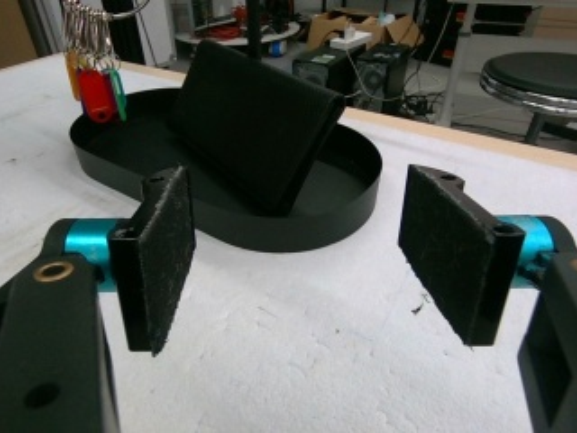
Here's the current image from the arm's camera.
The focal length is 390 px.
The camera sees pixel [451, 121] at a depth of 75.1in.
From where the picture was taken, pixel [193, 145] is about 14.1in away.
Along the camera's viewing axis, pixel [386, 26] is 92.6in out.
